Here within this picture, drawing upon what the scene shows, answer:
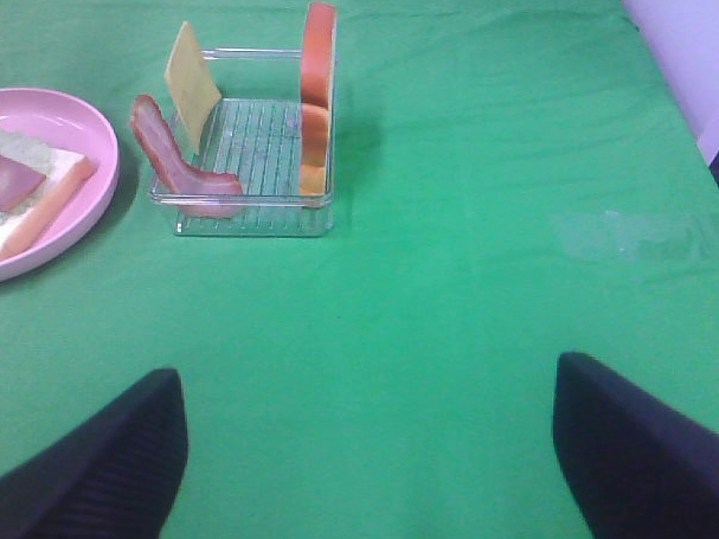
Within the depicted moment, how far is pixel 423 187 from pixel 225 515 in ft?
0.94

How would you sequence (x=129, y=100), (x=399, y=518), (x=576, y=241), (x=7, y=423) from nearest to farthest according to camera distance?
(x=399, y=518), (x=7, y=423), (x=576, y=241), (x=129, y=100)

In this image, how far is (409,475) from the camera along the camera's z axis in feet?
1.14

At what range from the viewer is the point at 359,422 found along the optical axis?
36.7 centimetres

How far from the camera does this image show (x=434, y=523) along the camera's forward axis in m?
0.33

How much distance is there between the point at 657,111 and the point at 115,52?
0.53 meters

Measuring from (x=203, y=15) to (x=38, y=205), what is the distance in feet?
1.03

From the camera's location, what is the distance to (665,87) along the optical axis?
0.58 meters

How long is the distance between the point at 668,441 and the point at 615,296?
37.1 cm

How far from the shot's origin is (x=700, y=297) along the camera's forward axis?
428 mm

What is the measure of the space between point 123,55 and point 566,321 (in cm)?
49.1

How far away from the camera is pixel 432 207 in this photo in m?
0.48

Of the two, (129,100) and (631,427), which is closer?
(631,427)

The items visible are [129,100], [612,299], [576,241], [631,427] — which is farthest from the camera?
[129,100]

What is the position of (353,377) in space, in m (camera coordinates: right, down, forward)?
(-0.004, 0.069, 0.385)

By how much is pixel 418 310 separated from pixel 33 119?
0.38 m

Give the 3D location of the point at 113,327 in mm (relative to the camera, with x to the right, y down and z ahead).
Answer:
(-166, 39, 403)

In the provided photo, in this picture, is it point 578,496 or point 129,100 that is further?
point 129,100

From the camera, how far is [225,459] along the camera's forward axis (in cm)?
35.2

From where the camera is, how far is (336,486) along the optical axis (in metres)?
0.34

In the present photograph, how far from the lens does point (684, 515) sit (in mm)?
79

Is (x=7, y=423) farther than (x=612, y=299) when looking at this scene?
No

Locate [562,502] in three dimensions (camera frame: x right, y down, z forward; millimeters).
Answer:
(114, 131, 341)
